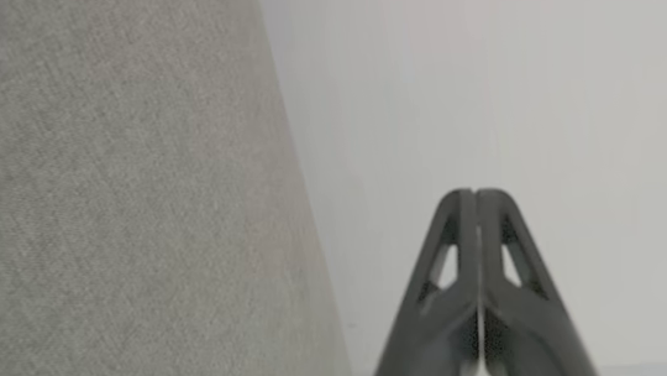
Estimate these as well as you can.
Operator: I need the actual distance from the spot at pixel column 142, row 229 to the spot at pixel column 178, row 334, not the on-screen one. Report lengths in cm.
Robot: roughly 5.3 cm
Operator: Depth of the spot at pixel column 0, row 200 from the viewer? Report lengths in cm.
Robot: It's about 20.1 cm away.
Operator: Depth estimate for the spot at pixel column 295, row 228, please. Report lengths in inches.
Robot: Somewhere near 17.5 in.
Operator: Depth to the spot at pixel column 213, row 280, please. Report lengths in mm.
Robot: It's about 317 mm away.
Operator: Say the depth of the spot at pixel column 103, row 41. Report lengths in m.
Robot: Approximately 0.240 m.
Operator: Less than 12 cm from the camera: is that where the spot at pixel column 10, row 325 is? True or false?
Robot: false
